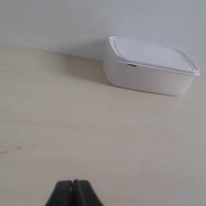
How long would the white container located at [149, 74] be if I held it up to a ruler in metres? I'd put the white container located at [149, 74] at 0.19 meters.
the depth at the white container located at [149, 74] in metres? The camera is 0.57 meters from the white container located at [149, 74].
